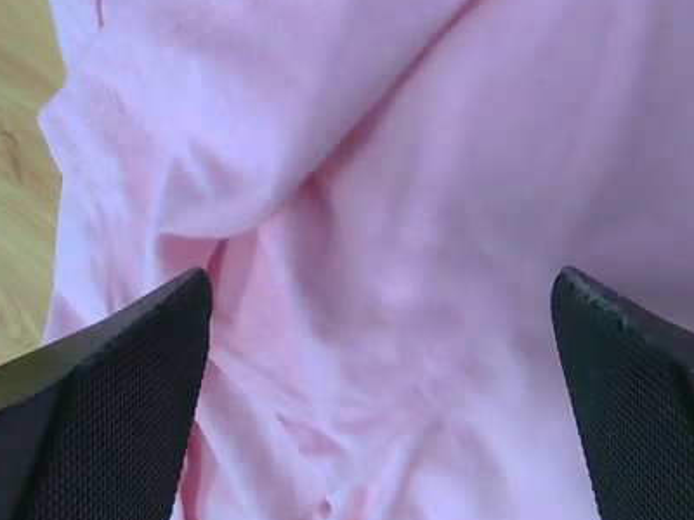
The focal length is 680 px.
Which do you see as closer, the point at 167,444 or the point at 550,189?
the point at 167,444

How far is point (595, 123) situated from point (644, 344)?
6.5 centimetres

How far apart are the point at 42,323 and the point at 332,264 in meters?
0.17

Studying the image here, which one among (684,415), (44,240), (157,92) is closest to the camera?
(684,415)

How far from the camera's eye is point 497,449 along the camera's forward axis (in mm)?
179

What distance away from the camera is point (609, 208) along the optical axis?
14.7 centimetres

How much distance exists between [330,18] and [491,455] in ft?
0.40

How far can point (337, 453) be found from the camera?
0.21 metres

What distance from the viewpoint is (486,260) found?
169mm

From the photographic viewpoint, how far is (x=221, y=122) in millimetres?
188

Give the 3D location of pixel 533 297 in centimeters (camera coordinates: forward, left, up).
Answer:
(16.3, -4.6, -0.9)

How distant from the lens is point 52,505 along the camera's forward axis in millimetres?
84

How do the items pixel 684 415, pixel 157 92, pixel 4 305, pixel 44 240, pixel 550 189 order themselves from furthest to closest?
pixel 4 305, pixel 44 240, pixel 157 92, pixel 550 189, pixel 684 415

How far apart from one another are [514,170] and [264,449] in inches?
5.22

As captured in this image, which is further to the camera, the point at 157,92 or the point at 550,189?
the point at 157,92

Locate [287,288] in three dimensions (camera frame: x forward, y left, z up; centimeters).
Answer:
(21.4, 1.8, -0.9)

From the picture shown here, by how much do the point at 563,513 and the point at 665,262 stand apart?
7.0cm

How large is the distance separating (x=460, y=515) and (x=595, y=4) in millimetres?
138

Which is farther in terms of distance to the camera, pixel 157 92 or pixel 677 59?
pixel 157 92

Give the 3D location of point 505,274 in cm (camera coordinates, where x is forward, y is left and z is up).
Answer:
(16.7, -4.0, -0.4)

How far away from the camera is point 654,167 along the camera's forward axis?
0.14 metres

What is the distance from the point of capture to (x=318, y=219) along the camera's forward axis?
7.88 inches

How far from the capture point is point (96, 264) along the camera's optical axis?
248mm
